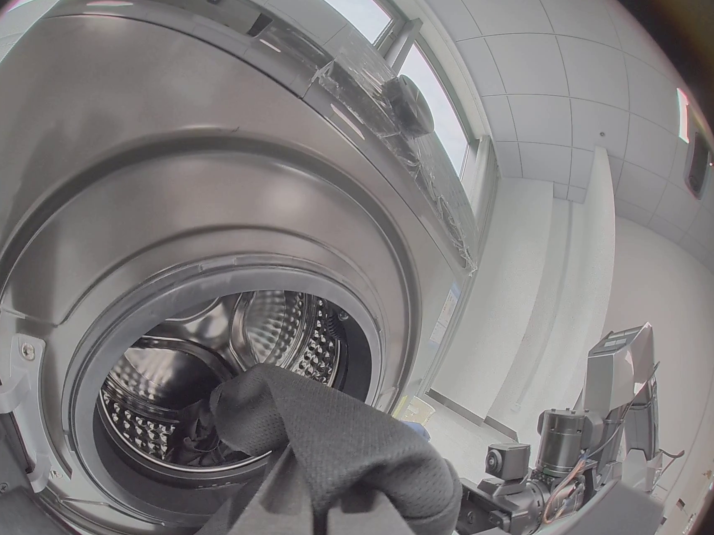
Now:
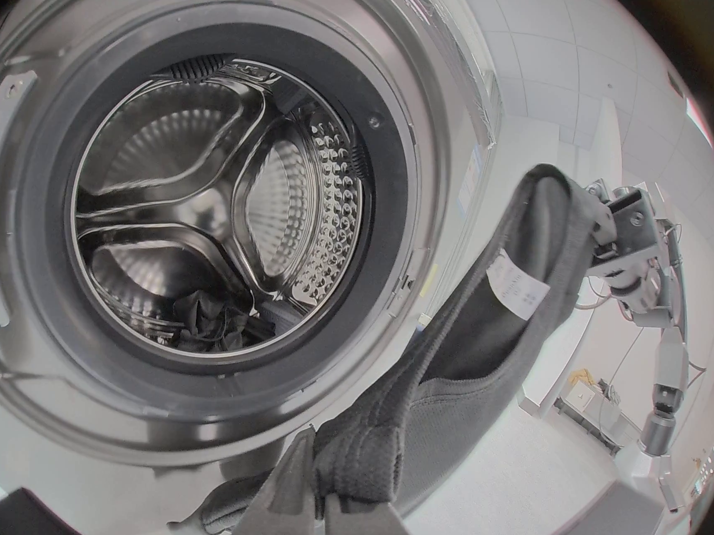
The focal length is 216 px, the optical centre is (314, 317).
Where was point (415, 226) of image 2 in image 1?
[379, 382]
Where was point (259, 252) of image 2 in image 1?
[253, 350]
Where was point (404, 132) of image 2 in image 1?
[368, 326]
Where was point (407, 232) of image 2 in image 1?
[371, 389]
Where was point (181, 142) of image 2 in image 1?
hidden
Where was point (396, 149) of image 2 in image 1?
[361, 336]
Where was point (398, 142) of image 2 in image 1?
[363, 333]
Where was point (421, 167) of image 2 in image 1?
[389, 334]
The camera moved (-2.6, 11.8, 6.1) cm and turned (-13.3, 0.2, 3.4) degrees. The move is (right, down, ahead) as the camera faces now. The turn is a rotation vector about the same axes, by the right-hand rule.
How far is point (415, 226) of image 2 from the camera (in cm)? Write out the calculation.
Same point in image 1: (379, 382)
Lens distortion: too large to triangulate
Estimated depth ≈ 21.7 cm
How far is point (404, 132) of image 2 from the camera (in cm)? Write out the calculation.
Same point in image 1: (368, 326)
Lens distortion: too large to triangulate
Estimated depth ≈ 14.2 cm
